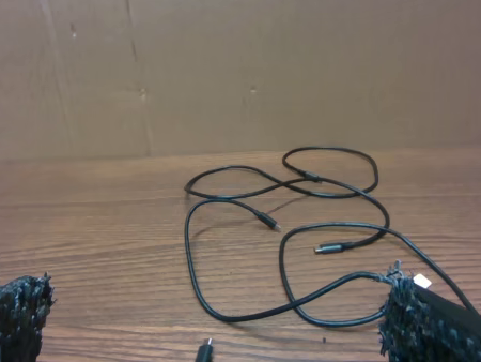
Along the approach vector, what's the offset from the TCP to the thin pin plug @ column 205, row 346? The thin pin plug @ column 205, row 346: 12 centimeters.
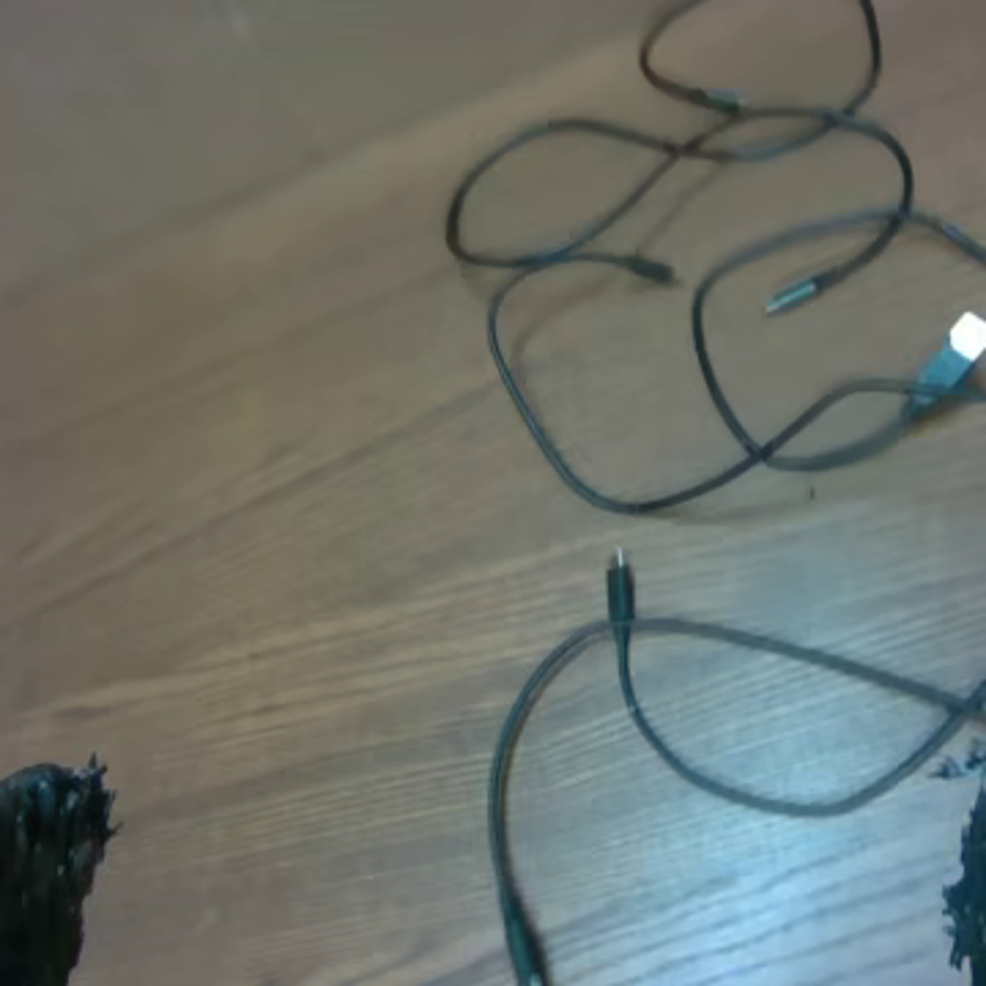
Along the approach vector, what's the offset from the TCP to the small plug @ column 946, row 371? The small plug @ column 946, row 371: 31 centimeters.
